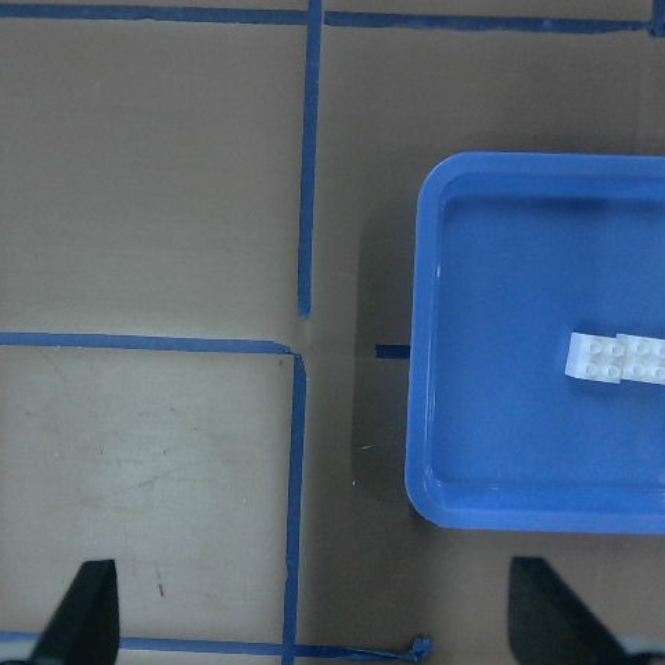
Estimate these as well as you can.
The up/down offset of the blue tray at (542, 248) from the tool axis, in the gripper frame, is 9 cm up.
The forward offset of the blue tray from the gripper's fingertips along the gripper's pointing direction is 33 cm.
